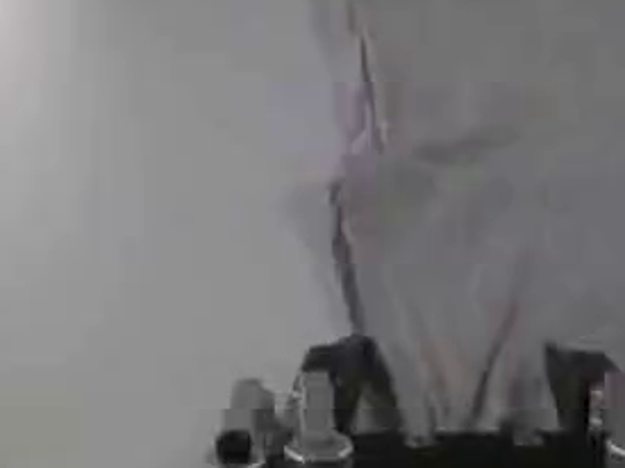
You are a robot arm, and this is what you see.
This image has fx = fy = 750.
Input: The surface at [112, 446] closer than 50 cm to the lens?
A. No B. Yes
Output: B. Yes
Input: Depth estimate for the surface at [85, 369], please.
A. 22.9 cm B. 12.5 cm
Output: A. 22.9 cm
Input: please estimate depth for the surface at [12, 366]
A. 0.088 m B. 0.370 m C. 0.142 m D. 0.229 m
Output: D. 0.229 m
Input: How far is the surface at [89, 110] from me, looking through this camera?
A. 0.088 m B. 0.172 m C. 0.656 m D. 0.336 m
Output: D. 0.336 m
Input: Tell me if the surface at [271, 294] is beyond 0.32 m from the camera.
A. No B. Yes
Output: A. No
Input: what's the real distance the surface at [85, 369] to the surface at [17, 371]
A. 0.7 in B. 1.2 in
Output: A. 0.7 in
